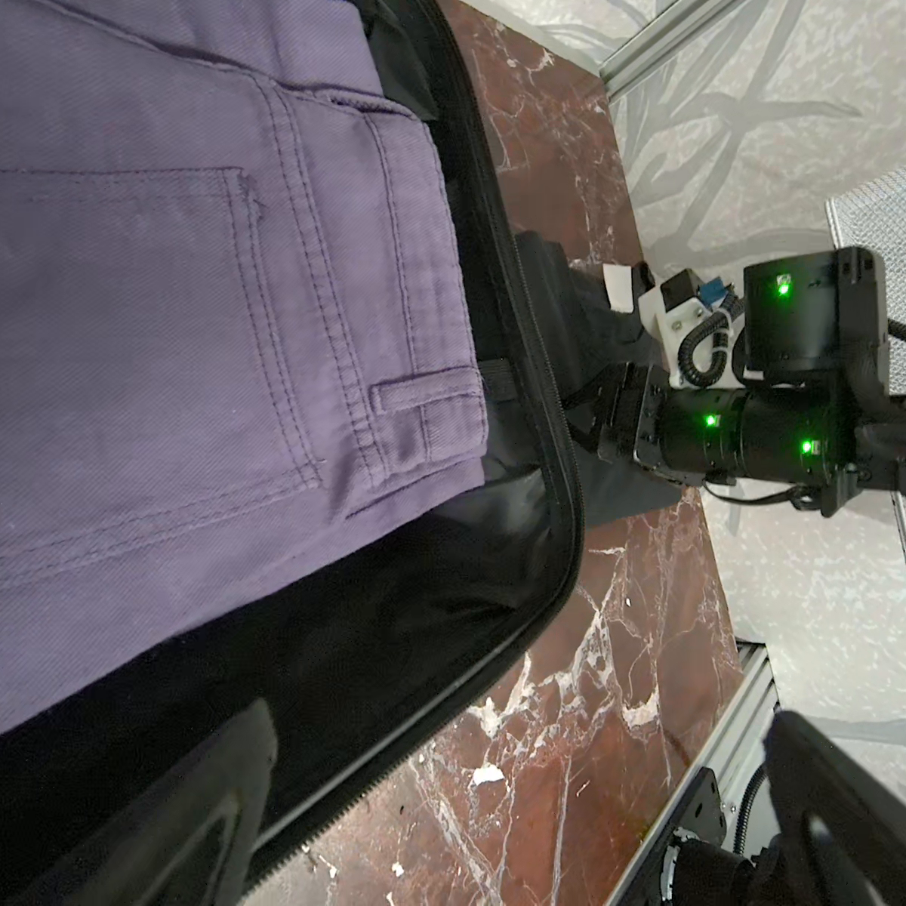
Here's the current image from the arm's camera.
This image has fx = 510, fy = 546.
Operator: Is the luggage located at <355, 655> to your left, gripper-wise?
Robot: yes
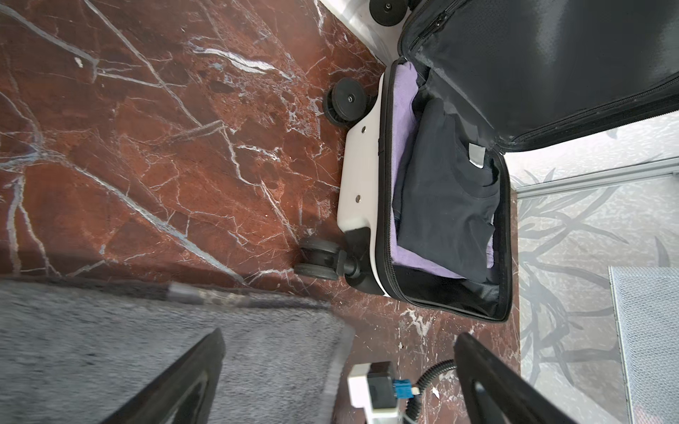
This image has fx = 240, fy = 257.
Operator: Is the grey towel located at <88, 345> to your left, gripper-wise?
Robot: yes
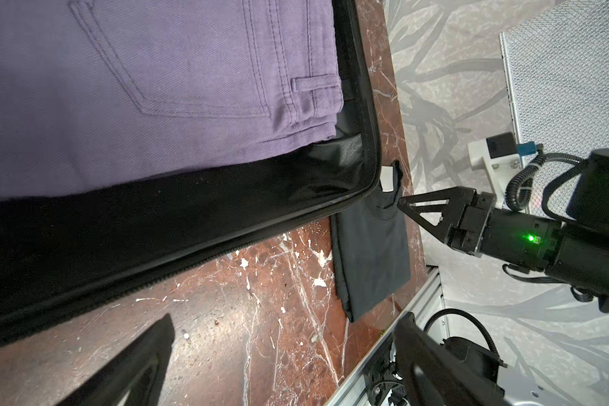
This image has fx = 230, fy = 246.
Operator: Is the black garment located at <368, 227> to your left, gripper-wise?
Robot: no
